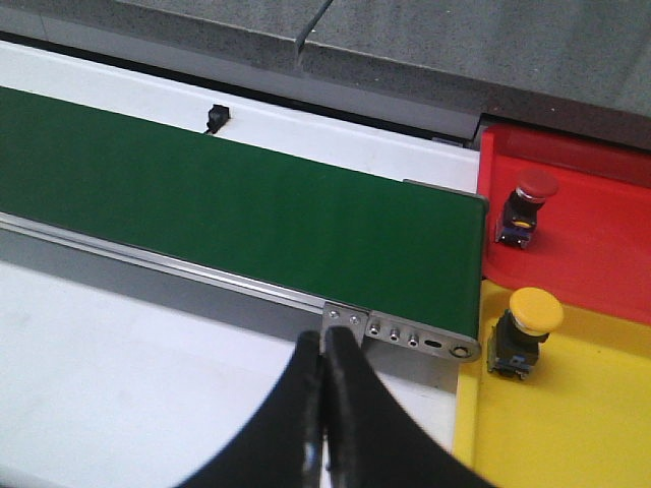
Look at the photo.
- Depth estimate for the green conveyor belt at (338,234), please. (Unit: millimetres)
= 408
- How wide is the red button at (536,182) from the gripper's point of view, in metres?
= 0.04
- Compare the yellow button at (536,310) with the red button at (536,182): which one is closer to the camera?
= yellow button
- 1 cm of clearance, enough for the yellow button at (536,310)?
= no
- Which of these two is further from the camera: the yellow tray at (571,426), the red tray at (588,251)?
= red tray
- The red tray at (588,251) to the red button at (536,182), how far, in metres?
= 0.11
